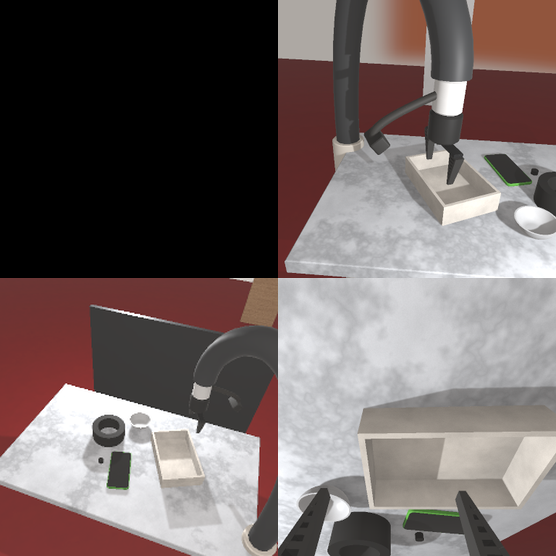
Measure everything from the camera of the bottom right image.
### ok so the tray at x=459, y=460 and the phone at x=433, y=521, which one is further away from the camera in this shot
The phone.

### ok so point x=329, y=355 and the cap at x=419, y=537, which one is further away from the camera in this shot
The cap at x=419, y=537.

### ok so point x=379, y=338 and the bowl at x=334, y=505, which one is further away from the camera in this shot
The bowl at x=334, y=505.

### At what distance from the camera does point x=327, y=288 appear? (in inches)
About 5.5 inches.

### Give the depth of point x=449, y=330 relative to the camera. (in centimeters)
About 17.3 centimeters.

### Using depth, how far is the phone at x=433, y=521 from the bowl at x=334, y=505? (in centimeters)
About 18.4 centimeters.

